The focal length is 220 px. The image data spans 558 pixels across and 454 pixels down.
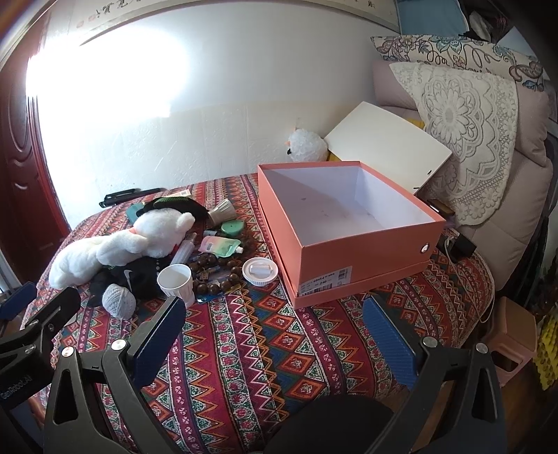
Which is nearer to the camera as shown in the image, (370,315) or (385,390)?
(370,315)

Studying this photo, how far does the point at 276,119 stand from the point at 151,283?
80.8 cm

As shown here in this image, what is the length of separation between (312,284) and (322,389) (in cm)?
15.8

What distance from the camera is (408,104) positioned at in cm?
64.6

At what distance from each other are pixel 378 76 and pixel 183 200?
1009mm

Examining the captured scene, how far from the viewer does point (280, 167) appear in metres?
0.546

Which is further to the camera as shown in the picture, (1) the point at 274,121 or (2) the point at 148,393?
(1) the point at 274,121

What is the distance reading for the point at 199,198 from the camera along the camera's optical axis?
0.698 meters

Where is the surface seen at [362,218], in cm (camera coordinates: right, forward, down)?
(24.9, 57.0, -5.6)

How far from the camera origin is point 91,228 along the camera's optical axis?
0.595m

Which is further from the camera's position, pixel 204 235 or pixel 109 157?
pixel 109 157

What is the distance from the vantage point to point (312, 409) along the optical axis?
0.199 meters

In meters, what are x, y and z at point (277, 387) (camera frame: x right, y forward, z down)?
(0.005, 0.235, 0.198)

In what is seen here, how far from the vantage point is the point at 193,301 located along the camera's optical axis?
13.82 inches

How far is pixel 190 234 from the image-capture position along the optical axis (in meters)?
0.473

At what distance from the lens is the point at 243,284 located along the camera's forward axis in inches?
15.41

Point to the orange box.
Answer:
(348, 230)

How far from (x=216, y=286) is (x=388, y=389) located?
1.089 feet
